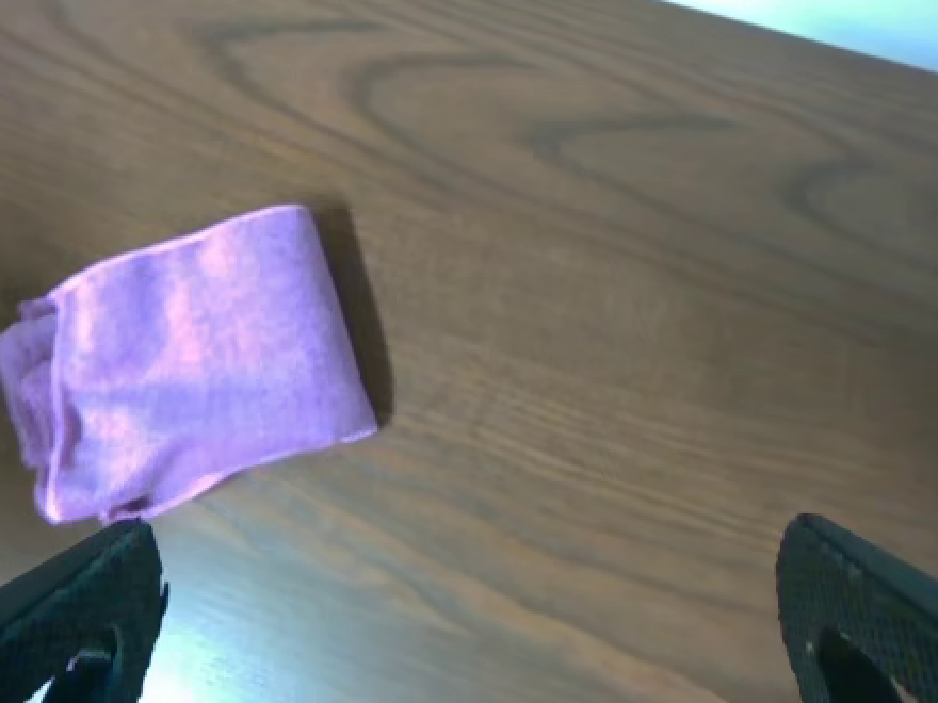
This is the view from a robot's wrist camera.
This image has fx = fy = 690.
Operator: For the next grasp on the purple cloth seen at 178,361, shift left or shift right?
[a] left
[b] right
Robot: a
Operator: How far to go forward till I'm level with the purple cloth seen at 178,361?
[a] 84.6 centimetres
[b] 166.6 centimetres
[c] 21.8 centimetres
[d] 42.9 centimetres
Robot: c
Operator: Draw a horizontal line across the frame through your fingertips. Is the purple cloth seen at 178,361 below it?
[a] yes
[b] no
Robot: b
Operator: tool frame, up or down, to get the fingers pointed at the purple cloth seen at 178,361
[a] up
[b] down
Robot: b
